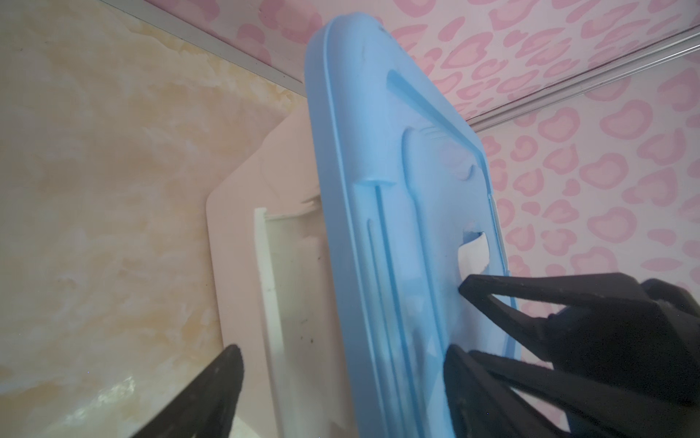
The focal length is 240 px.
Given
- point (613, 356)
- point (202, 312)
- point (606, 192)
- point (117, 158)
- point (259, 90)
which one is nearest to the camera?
point (613, 356)

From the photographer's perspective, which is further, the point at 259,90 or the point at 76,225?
the point at 259,90

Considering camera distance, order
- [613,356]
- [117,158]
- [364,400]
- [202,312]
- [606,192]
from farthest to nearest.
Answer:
[606,192], [202,312], [117,158], [613,356], [364,400]

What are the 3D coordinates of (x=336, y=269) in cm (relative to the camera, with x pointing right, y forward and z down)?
(-0.1, 8.2, 1.6)

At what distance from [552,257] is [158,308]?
0.765 meters

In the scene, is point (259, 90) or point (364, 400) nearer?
point (364, 400)

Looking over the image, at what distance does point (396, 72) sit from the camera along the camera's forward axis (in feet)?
0.367

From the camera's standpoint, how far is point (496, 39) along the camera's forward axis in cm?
37.3

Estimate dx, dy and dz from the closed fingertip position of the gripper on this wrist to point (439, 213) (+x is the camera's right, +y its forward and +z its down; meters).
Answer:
(0.057, 0.044, -0.054)

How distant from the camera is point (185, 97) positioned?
21.7 centimetres

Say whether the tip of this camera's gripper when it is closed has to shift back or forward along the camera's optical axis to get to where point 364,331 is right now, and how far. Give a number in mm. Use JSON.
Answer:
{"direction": "back", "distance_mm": 17}

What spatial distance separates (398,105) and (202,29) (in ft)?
0.862

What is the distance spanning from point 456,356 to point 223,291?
171mm

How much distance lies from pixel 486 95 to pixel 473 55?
17.4cm

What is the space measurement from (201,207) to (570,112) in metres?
0.757

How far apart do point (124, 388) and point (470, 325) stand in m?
0.223

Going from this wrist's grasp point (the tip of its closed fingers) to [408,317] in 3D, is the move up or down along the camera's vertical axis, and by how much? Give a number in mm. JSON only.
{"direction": "up", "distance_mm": 17}

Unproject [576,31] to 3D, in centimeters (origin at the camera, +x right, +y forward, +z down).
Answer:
(37.6, 38.8, -27.8)

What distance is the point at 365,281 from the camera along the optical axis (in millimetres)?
79

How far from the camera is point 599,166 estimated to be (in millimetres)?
531

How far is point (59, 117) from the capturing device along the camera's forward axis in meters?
0.153

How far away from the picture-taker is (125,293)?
16.4 cm

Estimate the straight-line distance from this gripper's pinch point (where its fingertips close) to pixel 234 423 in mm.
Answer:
177

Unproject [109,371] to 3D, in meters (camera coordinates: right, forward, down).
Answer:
(-0.144, 0.152, 0.089)

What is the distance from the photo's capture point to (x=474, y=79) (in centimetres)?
46.4

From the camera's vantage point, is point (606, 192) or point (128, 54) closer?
point (128, 54)

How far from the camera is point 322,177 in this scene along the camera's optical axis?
8.5cm
